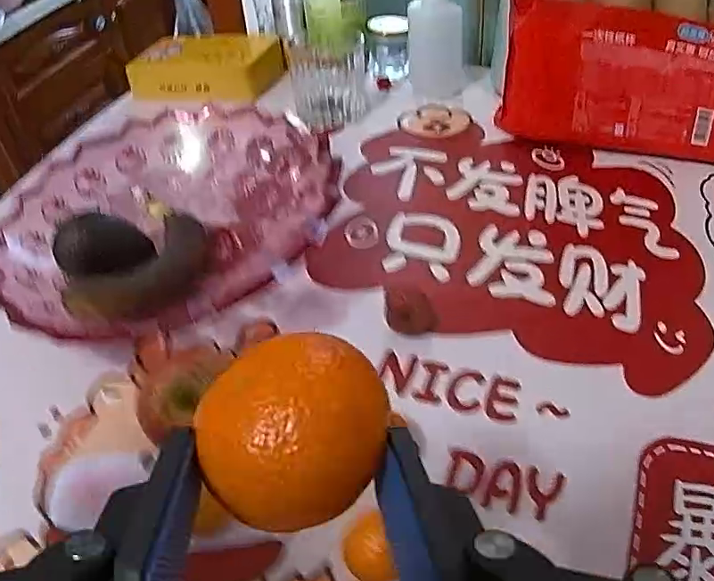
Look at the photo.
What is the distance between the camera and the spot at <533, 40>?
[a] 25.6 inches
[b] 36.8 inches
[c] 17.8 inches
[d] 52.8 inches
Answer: c
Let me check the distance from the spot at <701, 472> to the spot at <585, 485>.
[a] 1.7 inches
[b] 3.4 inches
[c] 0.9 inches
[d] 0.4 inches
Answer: b
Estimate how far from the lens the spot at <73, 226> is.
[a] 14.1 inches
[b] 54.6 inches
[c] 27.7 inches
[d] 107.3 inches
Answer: a
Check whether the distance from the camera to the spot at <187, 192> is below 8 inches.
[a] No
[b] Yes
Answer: a
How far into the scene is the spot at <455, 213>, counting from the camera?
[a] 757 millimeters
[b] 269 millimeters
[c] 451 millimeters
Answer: c
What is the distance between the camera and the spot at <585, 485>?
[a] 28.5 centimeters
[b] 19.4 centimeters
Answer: a
